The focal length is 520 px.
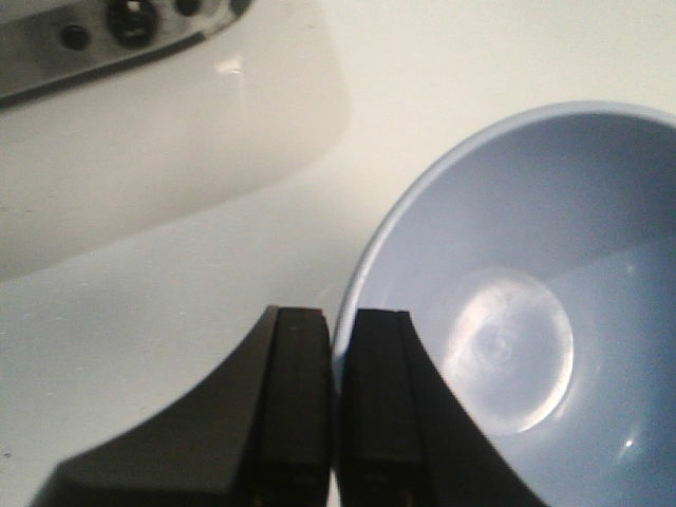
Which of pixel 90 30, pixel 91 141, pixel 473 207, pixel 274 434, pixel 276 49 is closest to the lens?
pixel 274 434

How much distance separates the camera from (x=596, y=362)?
0.164m

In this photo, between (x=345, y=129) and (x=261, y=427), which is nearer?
(x=261, y=427)

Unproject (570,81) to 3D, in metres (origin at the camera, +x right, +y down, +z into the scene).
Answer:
(0.152, -0.097, 0.341)

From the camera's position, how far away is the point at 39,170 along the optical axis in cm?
30.1

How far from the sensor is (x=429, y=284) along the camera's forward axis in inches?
6.00

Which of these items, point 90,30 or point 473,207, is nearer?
point 473,207

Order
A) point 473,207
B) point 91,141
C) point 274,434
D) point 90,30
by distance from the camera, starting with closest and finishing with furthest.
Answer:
point 274,434, point 473,207, point 90,30, point 91,141

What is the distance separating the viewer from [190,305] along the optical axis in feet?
0.955

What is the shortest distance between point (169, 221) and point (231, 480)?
257 millimetres

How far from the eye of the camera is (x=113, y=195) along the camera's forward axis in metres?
0.301

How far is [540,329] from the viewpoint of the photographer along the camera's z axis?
16.4cm

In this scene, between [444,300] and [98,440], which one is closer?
[444,300]

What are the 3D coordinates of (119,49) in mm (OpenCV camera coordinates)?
(-118, -97, 281)

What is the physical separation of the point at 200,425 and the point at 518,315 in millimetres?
117

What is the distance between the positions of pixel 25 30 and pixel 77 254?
4.65 inches

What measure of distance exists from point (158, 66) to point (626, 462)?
307 millimetres

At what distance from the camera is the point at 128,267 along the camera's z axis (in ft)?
0.963

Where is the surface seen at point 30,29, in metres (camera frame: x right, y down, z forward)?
(-0.153, -0.099, 0.258)

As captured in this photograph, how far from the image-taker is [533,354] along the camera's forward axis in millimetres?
163

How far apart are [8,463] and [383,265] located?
0.254 m

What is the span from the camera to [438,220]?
14.1 centimetres
